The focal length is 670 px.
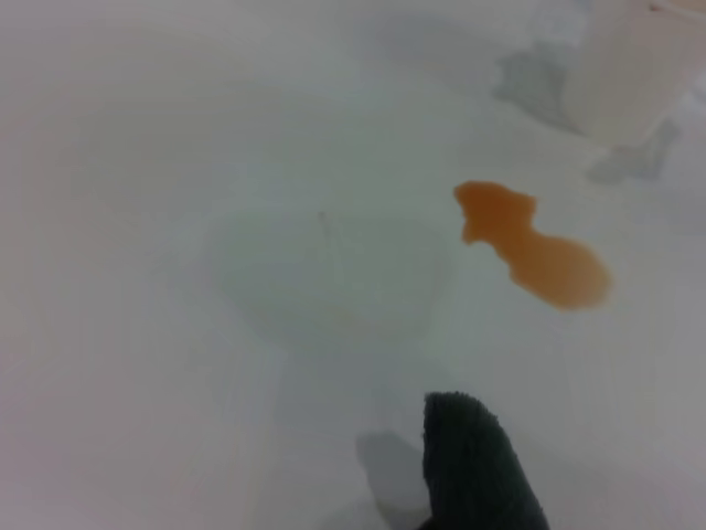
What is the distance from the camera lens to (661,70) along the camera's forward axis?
30.9 cm

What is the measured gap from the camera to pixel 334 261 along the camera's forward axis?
27.7 cm

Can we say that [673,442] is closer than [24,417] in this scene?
No

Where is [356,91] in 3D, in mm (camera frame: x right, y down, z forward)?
(6, -91, 346)

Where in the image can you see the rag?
[477,465]

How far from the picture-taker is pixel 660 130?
1.206 feet

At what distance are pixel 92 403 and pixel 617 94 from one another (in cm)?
27.2

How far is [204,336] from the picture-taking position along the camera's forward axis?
245mm

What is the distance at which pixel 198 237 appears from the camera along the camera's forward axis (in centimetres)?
27.2

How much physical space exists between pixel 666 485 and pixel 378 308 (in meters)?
0.120

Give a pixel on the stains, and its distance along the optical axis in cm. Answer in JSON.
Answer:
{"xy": [532, 257], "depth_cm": 29.6}

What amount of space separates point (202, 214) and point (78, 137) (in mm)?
67

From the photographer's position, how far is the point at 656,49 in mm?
301

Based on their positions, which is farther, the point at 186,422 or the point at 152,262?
the point at 152,262

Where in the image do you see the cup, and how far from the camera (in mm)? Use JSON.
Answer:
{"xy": [645, 66], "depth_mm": 310}

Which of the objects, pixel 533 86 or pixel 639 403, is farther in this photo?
pixel 533 86

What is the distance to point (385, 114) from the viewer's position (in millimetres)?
339

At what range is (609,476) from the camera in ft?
0.784

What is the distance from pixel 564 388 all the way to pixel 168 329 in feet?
0.492

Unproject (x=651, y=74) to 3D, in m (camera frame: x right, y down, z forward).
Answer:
(0.141, -0.089, 0.313)
